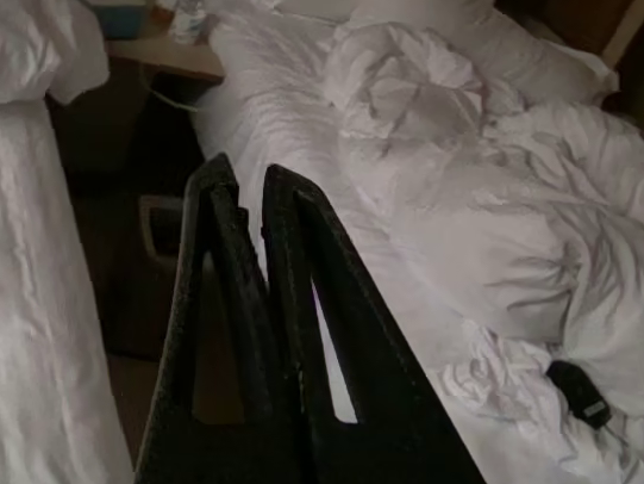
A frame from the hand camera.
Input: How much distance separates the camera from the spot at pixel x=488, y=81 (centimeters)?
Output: 182.4
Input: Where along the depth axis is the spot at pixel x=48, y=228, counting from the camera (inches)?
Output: 40.1
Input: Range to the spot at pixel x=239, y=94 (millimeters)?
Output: 1677
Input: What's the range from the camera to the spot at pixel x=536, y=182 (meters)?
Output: 1.258
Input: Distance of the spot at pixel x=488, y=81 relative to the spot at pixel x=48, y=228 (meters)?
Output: 1.149
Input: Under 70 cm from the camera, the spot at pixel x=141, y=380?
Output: no
